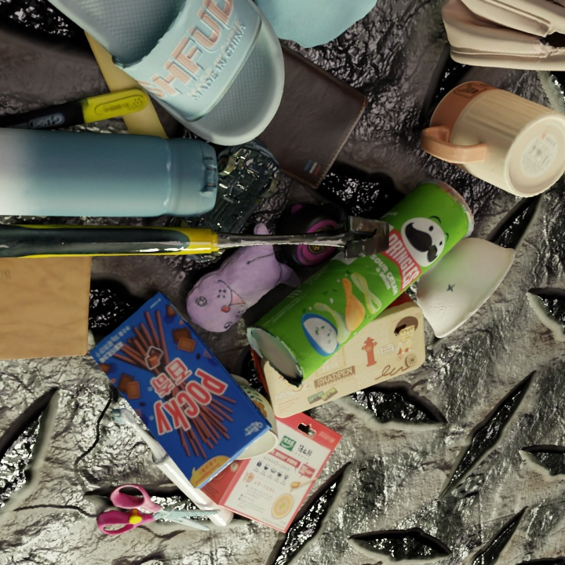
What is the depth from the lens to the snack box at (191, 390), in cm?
63.9
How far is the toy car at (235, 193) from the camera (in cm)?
62.3
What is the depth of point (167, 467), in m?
0.744
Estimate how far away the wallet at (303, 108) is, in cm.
62.1
